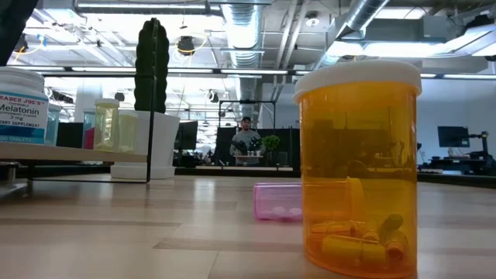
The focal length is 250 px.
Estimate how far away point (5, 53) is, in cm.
40.0
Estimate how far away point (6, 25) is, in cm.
38.5
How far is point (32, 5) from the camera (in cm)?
41.5
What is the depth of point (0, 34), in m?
0.381
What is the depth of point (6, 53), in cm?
40.0
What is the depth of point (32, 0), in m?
0.411
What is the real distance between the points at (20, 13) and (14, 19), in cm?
1.5
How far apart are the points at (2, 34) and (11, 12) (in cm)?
3.7
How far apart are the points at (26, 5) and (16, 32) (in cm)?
4.6
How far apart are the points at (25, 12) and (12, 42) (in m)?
0.054
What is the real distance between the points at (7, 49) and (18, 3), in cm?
7.4
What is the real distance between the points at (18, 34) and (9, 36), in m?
0.015
